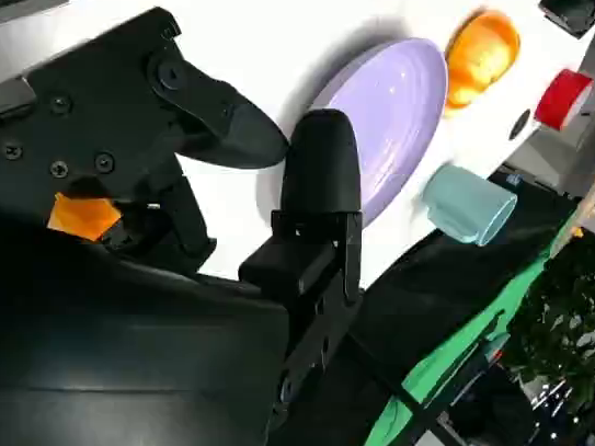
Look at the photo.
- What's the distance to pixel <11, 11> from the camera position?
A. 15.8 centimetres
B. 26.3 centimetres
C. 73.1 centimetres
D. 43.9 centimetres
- A. 15.8 centimetres
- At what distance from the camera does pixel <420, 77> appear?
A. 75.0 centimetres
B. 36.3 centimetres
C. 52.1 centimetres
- B. 36.3 centimetres
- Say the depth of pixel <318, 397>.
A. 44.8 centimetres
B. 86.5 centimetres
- B. 86.5 centimetres
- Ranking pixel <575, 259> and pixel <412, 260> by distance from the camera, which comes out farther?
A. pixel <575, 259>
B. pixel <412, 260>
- A. pixel <575, 259>
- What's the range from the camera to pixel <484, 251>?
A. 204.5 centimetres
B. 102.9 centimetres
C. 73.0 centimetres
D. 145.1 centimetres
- B. 102.9 centimetres
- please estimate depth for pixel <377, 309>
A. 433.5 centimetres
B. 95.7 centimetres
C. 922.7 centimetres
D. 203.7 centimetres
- B. 95.7 centimetres
